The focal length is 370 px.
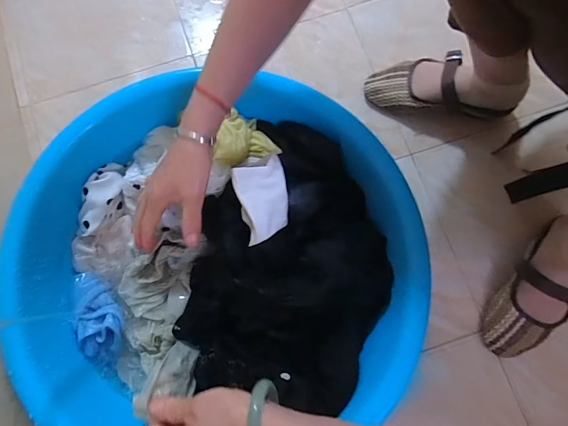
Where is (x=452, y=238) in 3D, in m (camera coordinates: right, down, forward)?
(0.266, 0.041, 0.615)

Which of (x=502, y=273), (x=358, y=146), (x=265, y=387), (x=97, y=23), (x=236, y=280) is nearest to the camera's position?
(x=265, y=387)

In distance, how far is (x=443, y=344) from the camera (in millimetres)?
585

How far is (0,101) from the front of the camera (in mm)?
546

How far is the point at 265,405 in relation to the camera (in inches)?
13.07

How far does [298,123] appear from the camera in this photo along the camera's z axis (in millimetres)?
501

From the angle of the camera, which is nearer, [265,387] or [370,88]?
[265,387]

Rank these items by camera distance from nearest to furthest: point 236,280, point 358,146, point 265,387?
point 265,387 → point 236,280 → point 358,146

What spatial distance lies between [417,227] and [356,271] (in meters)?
0.092

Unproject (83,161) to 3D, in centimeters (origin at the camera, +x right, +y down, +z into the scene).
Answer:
(-26.7, -6.8, 47.3)

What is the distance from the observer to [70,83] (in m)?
0.623

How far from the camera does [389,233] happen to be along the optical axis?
1.581 ft

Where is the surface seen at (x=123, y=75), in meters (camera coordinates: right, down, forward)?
(-0.285, -0.244, 0.637)

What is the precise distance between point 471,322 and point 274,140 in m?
0.414

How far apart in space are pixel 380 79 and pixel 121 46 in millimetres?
462

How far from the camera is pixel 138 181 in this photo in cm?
47.8

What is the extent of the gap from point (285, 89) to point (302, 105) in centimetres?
2.9

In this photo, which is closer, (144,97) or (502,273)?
(144,97)

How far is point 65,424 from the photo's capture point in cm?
38.2

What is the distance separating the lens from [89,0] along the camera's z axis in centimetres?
66.5

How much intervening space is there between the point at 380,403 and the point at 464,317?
10.25 inches

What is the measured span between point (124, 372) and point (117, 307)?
0.290 ft

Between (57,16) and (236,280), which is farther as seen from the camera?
(57,16)
